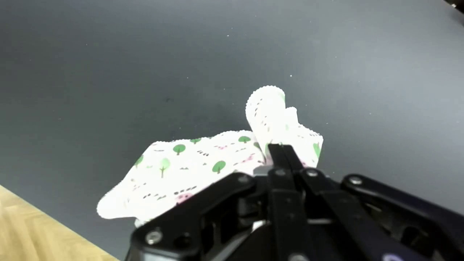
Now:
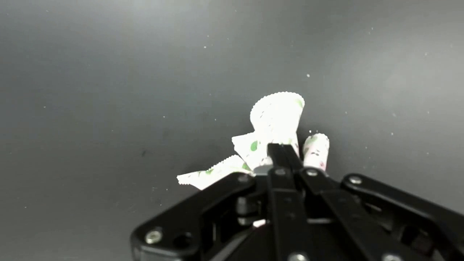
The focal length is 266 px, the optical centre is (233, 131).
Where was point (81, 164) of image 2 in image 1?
[113, 95]
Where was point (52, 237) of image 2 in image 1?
[81, 143]
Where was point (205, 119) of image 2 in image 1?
[217, 86]
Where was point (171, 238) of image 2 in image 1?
on the gripper
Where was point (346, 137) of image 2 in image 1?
[301, 120]
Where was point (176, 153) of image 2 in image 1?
[191, 104]
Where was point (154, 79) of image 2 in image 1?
[184, 48]
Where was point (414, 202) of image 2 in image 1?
on the gripper
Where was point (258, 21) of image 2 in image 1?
[268, 30]
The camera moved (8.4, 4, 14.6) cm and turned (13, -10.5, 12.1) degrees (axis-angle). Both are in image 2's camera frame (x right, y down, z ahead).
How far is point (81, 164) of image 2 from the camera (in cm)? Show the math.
In image 1: (113, 95)
Lens distortion: small
Without the rotation = (113, 95) rotated by (-13, 10.5, -12.1) degrees = (169, 175)
Parallax in x = 169 − 81 = 88 px
Pixels from centre = 169 − 233 = -64 px
Depth = (focal length × move right − pixels from centre × move ahead) ÷ parallax = (266 × 8.4 − (-64) × 14.6) ÷ 88 = (2234.4 − (-934.4)) ÷ 88 = 3168.8 ÷ 88 = 36.0 cm
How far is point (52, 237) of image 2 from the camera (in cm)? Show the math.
In image 1: (81, 143)
Lens distortion: small
Without the rotation = (81, 143) rotated by (-13, 10.5, -12.1) degrees = (146, 227)
Parallax in x = 146 − 52 = 94 px
Pixels from centre = 146 − 233 = -87 px
Depth = (focal length × move right − pixels from centre × move ahead) ÷ parallax = (266 × 8.4 − (-87) × 14.6) ÷ 94 = (2234.4 − (-1270.2)) ÷ 94 = 3504.6 ÷ 94 = 37.3 cm
